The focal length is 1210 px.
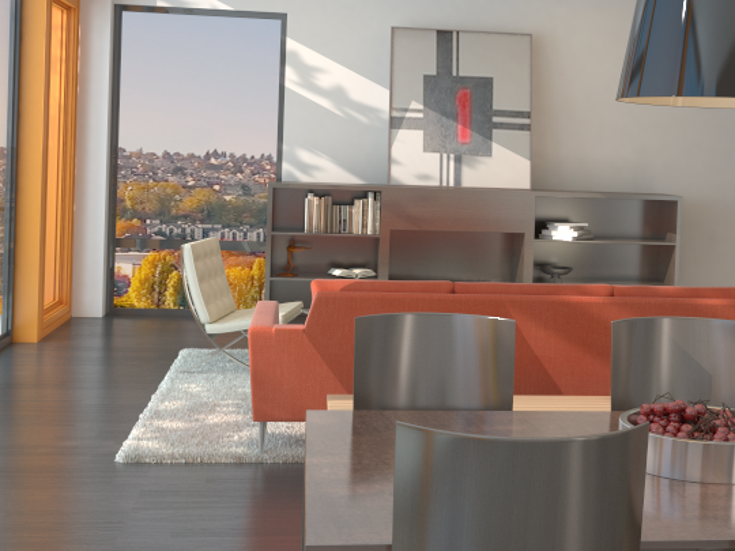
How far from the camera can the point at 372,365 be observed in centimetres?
360

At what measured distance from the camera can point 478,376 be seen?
3.64 m

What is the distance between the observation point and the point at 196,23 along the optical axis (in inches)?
401

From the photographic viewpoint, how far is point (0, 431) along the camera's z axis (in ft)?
20.4

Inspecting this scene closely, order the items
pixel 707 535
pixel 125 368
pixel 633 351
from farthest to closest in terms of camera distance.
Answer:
pixel 125 368 → pixel 633 351 → pixel 707 535

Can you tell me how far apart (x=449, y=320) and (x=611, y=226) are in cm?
692

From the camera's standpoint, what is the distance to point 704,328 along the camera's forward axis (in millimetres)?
3703

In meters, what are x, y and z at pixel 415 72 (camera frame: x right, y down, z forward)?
(0.40, -1.70, 10.05)

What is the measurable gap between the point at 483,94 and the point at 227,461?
5223 mm

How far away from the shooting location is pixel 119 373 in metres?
7.80

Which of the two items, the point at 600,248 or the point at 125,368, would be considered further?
the point at 600,248

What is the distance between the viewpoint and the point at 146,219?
34.0 ft

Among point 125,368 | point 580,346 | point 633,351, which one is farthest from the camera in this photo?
point 125,368

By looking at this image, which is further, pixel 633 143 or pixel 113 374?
pixel 633 143

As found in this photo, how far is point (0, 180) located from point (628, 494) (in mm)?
6980

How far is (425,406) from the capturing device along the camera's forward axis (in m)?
3.66

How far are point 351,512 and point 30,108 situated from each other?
6819 millimetres

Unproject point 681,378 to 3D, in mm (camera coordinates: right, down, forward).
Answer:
(973, 324, 3705)

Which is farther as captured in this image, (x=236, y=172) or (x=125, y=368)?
(x=236, y=172)

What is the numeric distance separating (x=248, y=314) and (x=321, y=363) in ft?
7.71

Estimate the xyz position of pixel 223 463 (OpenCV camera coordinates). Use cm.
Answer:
(-64, 85, 568)

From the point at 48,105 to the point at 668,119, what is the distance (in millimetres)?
5162

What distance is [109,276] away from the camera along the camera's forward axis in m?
10.4
